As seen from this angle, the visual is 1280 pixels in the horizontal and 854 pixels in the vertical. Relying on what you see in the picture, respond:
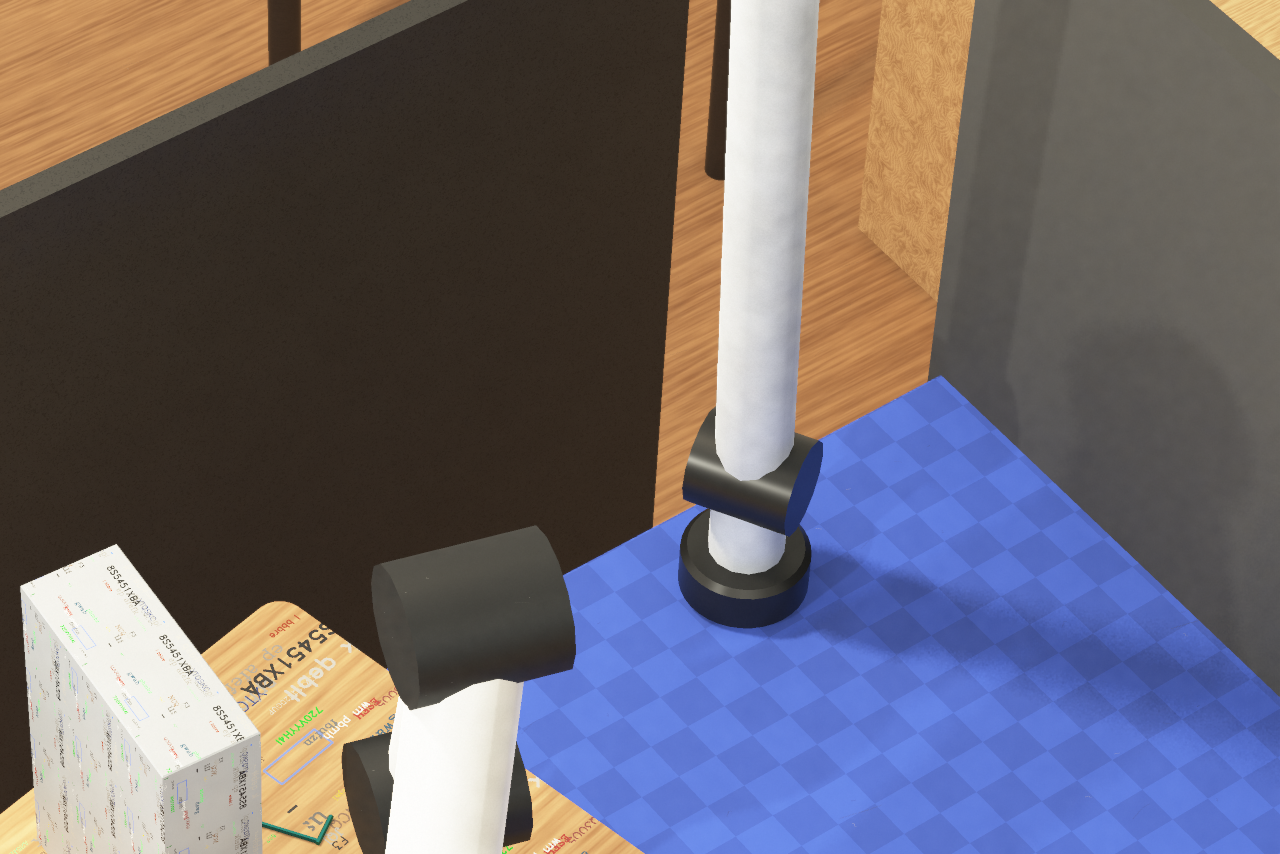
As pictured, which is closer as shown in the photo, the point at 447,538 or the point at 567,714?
the point at 567,714

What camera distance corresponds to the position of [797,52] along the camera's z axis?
2756mm

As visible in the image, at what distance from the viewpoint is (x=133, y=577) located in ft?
9.278

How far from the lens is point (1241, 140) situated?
288.5 cm

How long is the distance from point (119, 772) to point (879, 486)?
24.32 inches

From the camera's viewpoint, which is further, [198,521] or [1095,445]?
[198,521]

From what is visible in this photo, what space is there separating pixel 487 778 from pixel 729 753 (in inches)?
16.35

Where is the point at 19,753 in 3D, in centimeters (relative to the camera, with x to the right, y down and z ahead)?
(-41.7, 22.0, 344.3)

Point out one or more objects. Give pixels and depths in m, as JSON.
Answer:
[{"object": "box", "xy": [131, 723], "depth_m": 2.757}]

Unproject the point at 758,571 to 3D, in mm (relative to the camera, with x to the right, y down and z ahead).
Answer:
(72, 88, 3107)

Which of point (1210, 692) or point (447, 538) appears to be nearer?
point (1210, 692)

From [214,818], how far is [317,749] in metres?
0.260

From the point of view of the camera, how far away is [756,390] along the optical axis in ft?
9.767

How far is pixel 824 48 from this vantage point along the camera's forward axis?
453.7 cm

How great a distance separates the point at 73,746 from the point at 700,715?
0.417 metres

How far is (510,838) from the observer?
283.8 cm

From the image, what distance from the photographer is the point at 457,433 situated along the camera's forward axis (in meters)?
3.528

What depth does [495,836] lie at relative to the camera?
267.8cm
